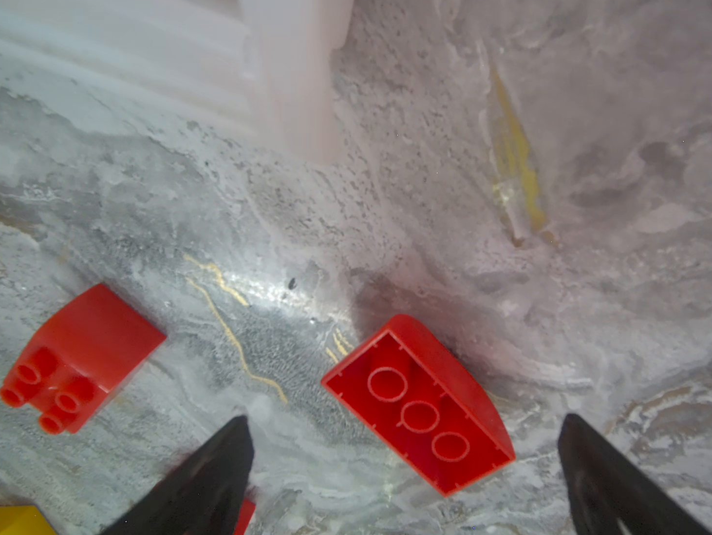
Input: Is the target, the red lego at (80,356), left or right of where the fingers are?
Output: For the red lego at (80,356), it's left.
Input: Is the target, the yellow lego at (11,527), left or right of where the fingers are?
Output: For the yellow lego at (11,527), it's left.
Input: From the end effector's own viewpoint, up or down to point at the yellow lego at (11,527)?
Output: The answer is down.
Input: What is the projected distance from the fingertips to the red lego at (80,356) along the approach direction?
Output: The red lego at (80,356) is 3.0 centimetres ahead.
